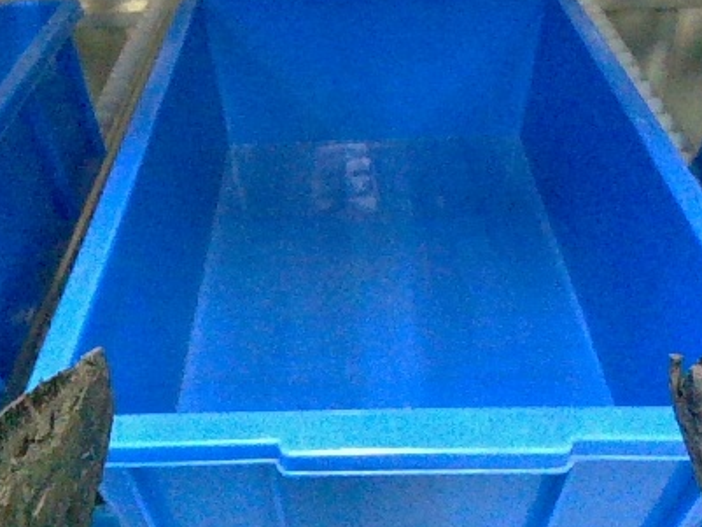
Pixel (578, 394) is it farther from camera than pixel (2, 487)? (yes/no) yes
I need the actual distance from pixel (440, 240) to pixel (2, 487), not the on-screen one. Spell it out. fifty-nine centimetres
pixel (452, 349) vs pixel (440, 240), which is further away pixel (440, 240)
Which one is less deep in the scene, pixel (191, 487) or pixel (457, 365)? pixel (191, 487)
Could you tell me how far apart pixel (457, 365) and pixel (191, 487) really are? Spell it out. twenty-six centimetres
